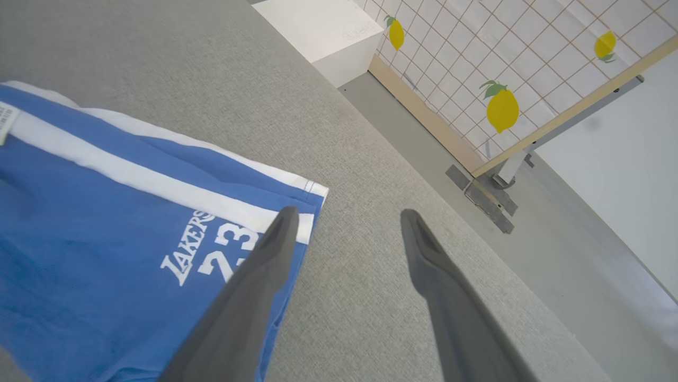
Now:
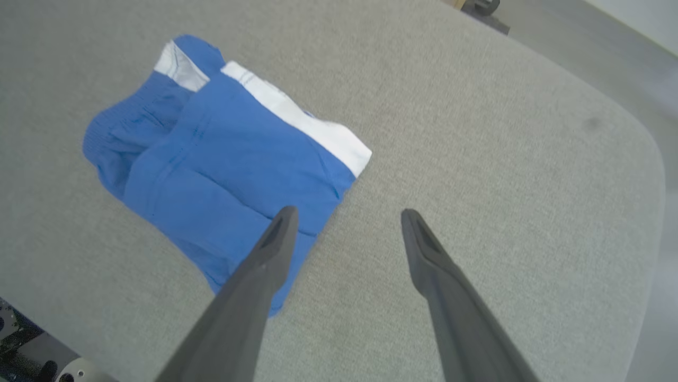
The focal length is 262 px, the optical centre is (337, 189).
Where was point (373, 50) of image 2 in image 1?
[401, 321]
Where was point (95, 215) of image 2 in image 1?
out of view
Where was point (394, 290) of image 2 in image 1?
out of view
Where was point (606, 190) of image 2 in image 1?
out of view
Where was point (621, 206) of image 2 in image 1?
out of view
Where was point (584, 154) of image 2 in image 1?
out of view
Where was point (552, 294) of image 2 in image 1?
out of view
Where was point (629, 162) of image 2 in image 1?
out of view
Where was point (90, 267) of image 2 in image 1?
out of view
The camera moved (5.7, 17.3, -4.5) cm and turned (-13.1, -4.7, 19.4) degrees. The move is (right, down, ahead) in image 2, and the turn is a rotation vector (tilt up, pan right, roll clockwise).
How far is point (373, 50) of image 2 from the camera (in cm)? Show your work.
In image 1: (401, 321)
Lens distortion: small
Without the rotation = (401, 321) rotated by (13.1, 4.7, -19.4) degrees = (447, 226)
Parallax in y = 226 − 50 = 176 px
Pixels from centre = 226 − 189 = 37 px
Depth = (focal length × move down − pixels from centre × move ahead) ÷ parallax = (262 × 17.3 − 37 × (-4.5)) ÷ 176 = (4532.6 − (-166.5)) ÷ 176 = 4699.1 ÷ 176 = 26.7 cm
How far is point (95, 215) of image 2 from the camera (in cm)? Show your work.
In image 1: out of view, so can't triangulate
Estimated depth ≈ 21.6 cm
